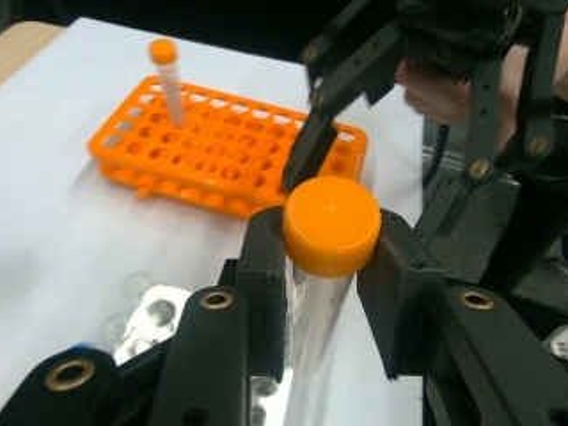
The distance from the camera to the orange rack @ (222, 148) comes out to 0.358 meters.
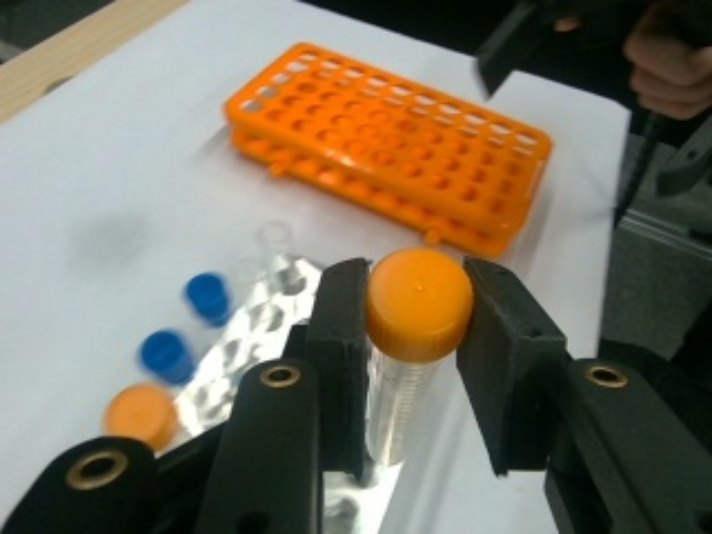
The distance from the camera to point (515, 419) comes out to 0.077 meters.
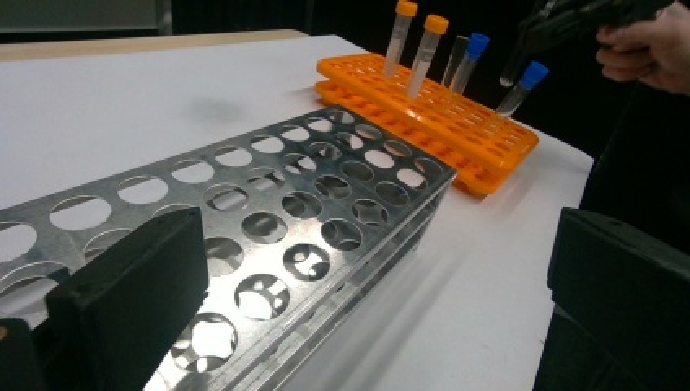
The distance from the camera to the orange rack @ (456, 123) comes out to 0.364 meters.
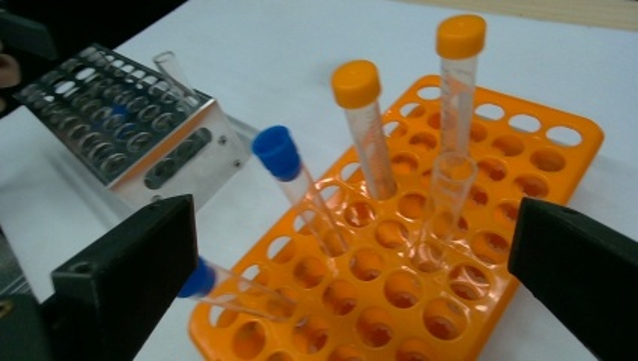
The distance from the camera to the lowest blue cap @ (199, 277) comes out to 0.094 meters.
